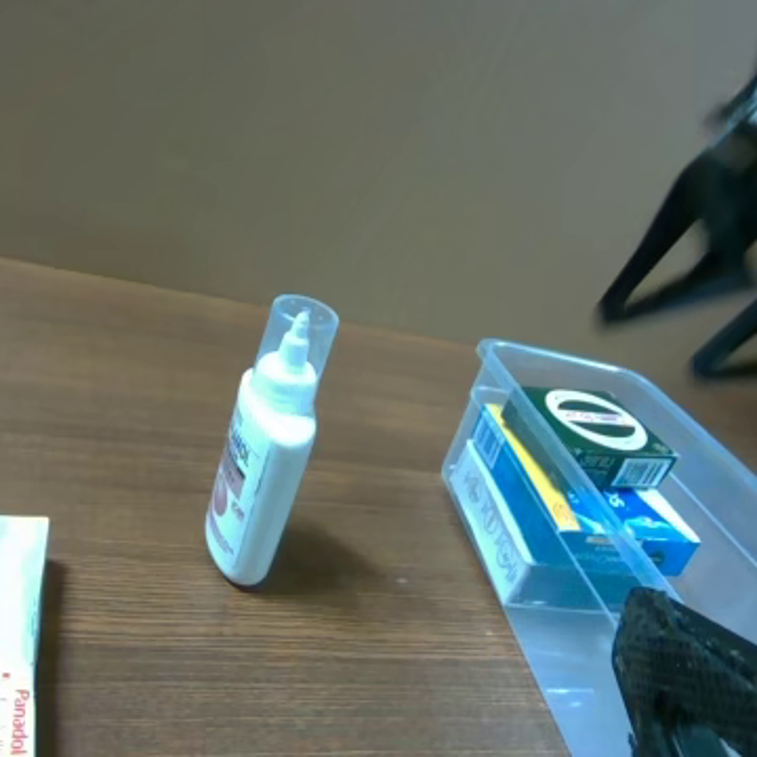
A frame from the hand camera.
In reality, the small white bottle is 4 cm wide.
